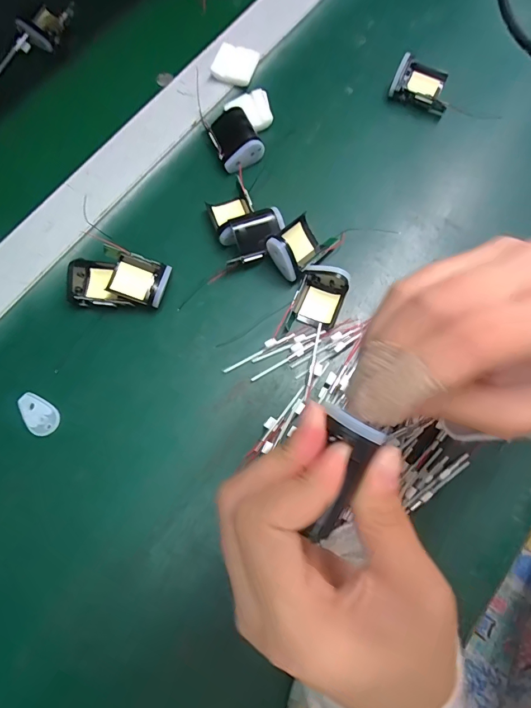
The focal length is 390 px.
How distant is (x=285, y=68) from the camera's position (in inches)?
14.12

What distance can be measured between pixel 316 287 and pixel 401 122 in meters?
0.180

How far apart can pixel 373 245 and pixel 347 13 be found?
233mm

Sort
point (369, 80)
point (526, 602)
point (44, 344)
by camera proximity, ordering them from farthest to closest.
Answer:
point (369, 80), point (44, 344), point (526, 602)

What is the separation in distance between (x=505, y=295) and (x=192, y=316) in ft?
0.738

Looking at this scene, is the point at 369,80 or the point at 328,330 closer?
the point at 328,330

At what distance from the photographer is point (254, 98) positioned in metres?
0.344

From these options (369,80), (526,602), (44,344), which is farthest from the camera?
(369,80)

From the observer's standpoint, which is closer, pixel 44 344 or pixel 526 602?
pixel 526 602

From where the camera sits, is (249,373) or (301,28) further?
(301,28)

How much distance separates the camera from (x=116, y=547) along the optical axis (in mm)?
268

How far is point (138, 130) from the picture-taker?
0.349 meters

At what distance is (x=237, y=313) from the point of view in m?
0.306

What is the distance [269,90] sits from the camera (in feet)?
1.152

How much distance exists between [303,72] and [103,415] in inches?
13.71

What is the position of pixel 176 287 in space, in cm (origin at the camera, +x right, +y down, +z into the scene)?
(-7.1, -5.3, 31.3)

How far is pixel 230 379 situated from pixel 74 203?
0.666ft

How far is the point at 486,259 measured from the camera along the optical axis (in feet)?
0.460

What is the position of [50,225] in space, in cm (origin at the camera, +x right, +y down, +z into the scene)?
(-18.0, -10.7, 32.9)

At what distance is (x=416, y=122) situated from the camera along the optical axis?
35.0 centimetres

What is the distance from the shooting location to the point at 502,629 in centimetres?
25.6

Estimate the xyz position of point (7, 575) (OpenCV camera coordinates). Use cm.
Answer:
(-17.0, 14.6, 25.9)
